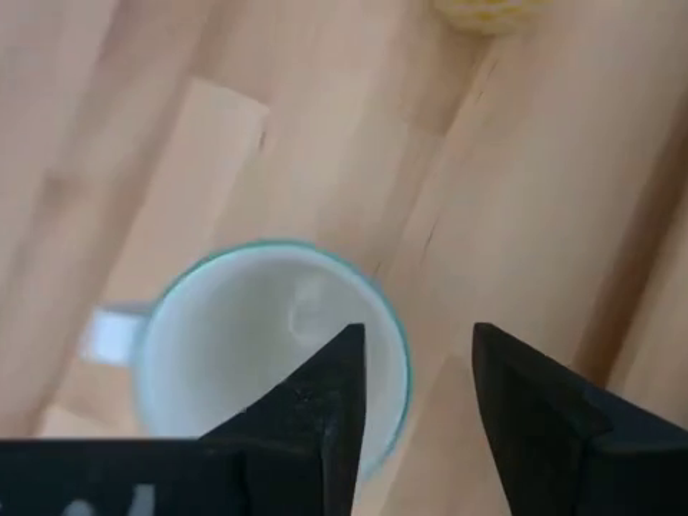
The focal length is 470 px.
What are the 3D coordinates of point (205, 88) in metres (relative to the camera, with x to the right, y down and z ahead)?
(-0.072, -0.089, 0.250)

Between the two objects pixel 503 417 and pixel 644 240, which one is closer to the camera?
pixel 503 417

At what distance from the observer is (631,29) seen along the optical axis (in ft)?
0.781

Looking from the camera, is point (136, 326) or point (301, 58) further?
point (301, 58)

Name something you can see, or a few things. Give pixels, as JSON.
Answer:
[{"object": "blue-patterned mug", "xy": [263, 360]}]

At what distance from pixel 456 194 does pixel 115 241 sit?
0.182 m

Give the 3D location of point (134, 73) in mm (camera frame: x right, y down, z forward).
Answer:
(-109, -96, 252)

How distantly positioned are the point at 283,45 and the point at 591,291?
0.211 metres

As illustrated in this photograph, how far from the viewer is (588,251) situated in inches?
9.47

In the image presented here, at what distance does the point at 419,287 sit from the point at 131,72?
7.43 inches

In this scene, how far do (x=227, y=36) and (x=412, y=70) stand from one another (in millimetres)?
99

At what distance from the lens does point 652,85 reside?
23.8 centimetres

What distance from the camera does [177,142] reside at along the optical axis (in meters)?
0.251

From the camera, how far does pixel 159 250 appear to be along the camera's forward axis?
0.829 ft

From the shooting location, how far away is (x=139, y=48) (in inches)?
9.89

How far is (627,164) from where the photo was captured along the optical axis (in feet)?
0.784

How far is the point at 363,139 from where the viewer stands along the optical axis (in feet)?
0.807
